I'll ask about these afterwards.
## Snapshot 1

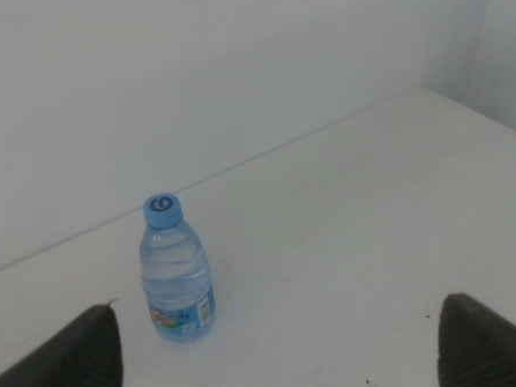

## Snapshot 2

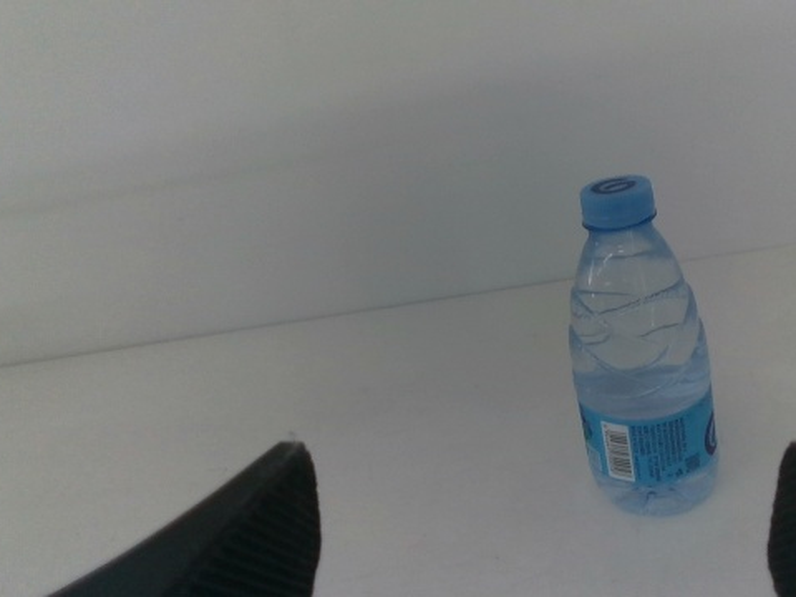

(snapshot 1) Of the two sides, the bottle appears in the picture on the left.
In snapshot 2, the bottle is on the right.
